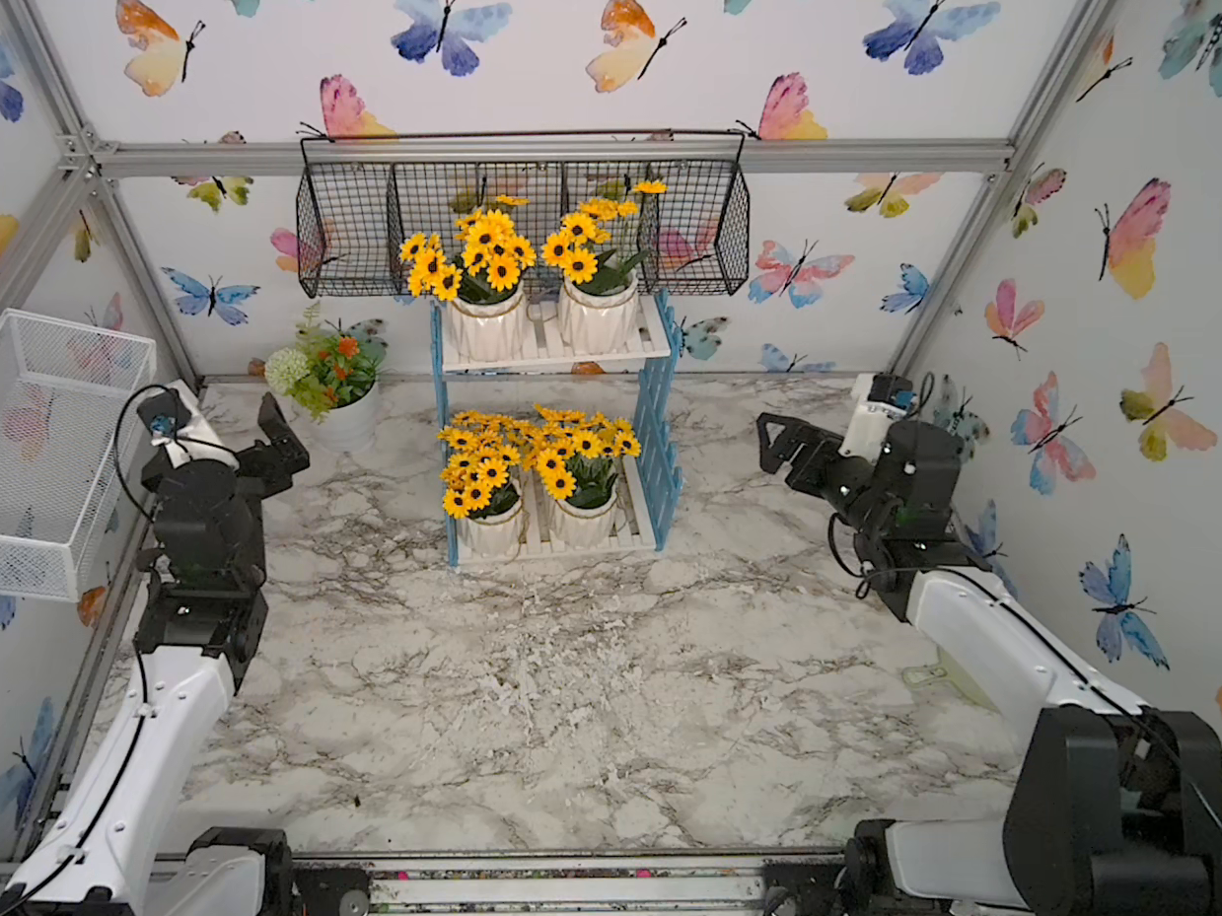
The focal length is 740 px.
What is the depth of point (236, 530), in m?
0.59
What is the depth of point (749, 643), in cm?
94.1
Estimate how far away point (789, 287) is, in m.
1.15
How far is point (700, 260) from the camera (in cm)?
111.7
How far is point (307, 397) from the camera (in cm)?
101.1
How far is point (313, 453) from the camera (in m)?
1.14
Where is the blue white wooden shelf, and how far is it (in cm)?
(623, 387), 122.3 cm
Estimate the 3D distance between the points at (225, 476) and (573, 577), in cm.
54.8
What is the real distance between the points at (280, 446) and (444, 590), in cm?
37.0
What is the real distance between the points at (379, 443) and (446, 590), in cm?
27.5
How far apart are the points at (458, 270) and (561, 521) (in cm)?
36.6
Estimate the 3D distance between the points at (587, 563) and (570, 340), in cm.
31.8
